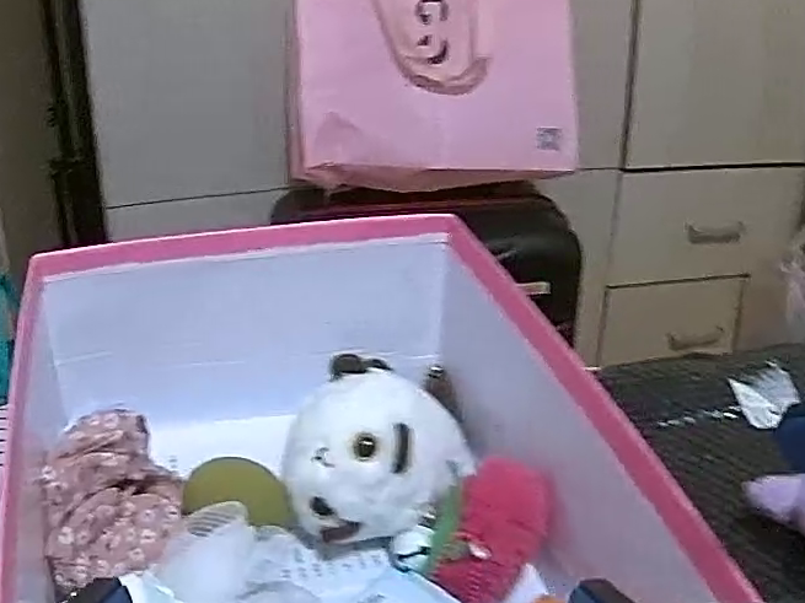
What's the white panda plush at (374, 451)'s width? 6.8 cm, roughly.
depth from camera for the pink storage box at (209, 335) Roughly 44.7 cm from the viewpoint.
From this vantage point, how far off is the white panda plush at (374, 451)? That's 37.1 cm.
